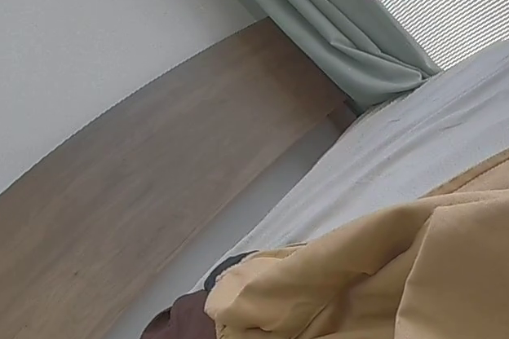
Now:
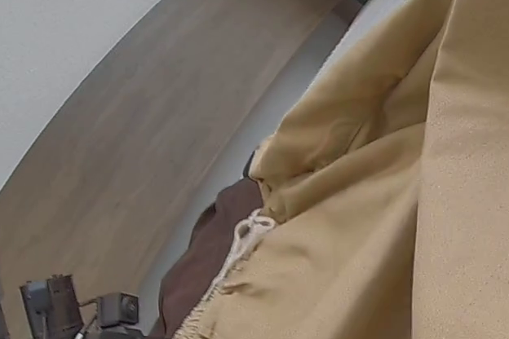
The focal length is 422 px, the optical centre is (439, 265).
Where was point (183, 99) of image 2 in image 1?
[163, 180]
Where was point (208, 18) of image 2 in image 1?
[204, 103]
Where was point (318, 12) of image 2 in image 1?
[312, 117]
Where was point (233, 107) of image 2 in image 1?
[211, 198]
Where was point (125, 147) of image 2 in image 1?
[95, 216]
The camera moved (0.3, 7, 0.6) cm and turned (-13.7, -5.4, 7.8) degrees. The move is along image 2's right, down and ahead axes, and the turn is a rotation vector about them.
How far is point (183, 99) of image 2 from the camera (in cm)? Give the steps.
Same point in image 1: (163, 180)
Lens distortion: too large to triangulate
Estimated depth ≈ 91.9 cm
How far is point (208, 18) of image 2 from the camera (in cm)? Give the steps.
Same point in image 1: (204, 103)
Lens distortion: too large to triangulate
Estimated depth ≈ 96.4 cm
